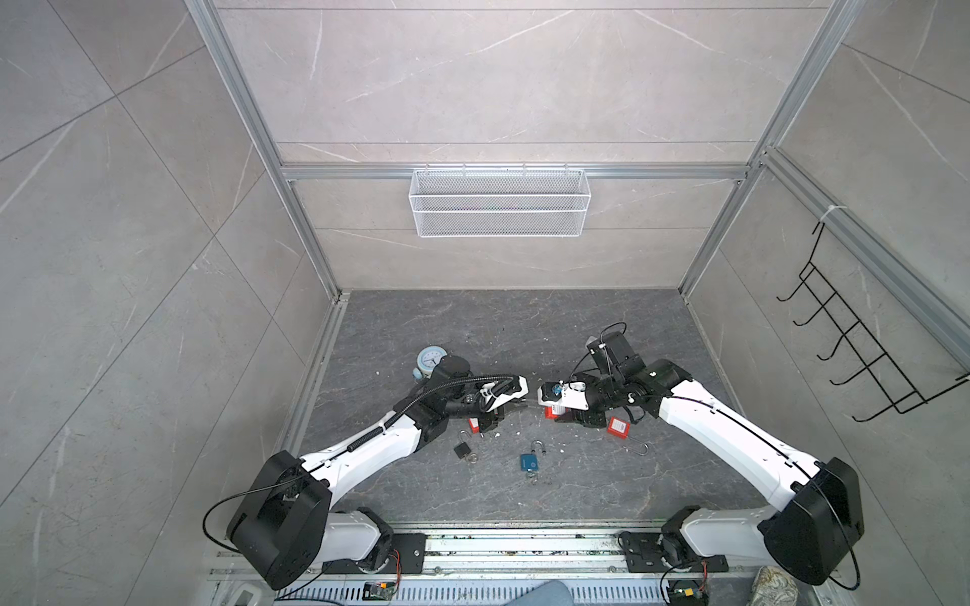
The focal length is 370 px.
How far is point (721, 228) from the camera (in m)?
1.057
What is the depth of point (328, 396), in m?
0.988
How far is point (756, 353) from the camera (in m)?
0.975
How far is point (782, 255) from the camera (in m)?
0.868
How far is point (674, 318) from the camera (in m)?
1.169
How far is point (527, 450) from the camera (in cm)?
89.0
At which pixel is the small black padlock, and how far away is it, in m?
(463, 449), 0.893 m
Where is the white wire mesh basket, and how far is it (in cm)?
(541, 202), 91.8 cm
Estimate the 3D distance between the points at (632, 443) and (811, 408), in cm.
37.1
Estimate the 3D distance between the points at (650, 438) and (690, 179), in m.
0.688
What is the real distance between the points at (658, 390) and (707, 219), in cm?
75.9
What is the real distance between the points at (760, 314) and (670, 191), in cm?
40.1
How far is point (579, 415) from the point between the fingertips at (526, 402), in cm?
11.8
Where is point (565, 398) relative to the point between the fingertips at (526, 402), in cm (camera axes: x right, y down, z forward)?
6.0, -3.2, -11.0
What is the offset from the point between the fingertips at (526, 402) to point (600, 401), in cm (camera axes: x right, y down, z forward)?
12.5, -2.6, -10.4
